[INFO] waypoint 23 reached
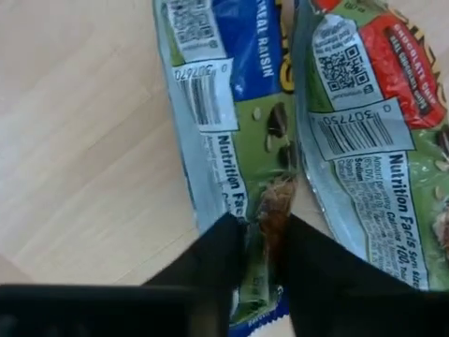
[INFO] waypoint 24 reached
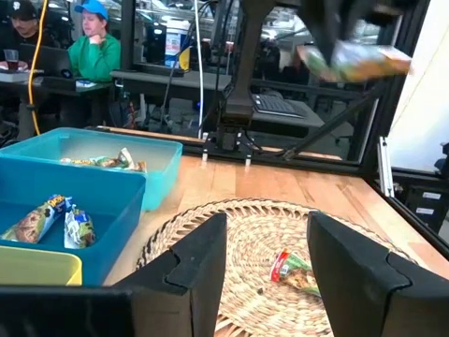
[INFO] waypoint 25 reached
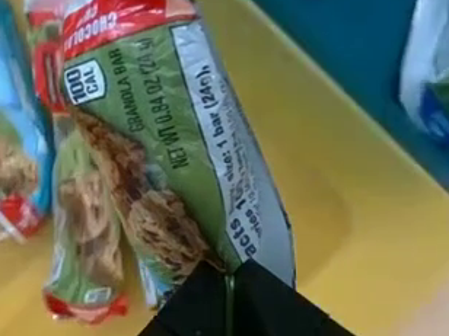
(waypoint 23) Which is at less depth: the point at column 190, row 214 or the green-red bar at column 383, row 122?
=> Going with the green-red bar at column 383, row 122.
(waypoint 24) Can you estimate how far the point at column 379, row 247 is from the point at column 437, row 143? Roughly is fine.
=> Straight line: 90 cm.
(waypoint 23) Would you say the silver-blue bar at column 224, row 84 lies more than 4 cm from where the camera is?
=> yes
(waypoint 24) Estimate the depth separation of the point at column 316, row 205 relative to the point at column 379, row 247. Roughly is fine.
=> That's about 51 cm.
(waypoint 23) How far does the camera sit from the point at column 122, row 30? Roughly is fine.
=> Close to 9 cm.
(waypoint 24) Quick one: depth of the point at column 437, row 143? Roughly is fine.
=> Roughly 79 cm from the viewpoint.
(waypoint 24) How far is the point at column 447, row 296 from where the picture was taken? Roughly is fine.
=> 4 cm.
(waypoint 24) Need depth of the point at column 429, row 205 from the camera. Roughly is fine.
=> Around 78 cm.
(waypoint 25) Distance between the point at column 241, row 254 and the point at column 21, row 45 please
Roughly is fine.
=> About 15 cm, straight-line.
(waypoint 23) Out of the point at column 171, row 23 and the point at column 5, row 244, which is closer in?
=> That would be the point at column 171, row 23.
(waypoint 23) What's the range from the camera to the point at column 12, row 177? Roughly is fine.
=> Maybe 11 cm.
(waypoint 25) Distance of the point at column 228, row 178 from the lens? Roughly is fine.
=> About 9 cm.
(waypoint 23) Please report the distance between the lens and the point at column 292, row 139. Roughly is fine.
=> I'd say 9 cm.
